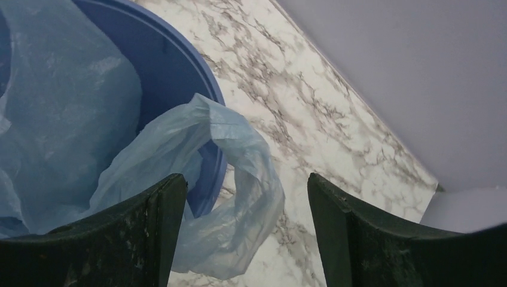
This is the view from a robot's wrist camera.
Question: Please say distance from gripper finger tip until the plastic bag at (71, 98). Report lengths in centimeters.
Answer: 16.3

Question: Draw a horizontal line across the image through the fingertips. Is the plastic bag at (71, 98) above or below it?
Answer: above

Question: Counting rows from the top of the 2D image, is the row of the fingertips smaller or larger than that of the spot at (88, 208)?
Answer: smaller

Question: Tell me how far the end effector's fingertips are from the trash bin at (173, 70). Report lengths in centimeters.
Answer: 16.5

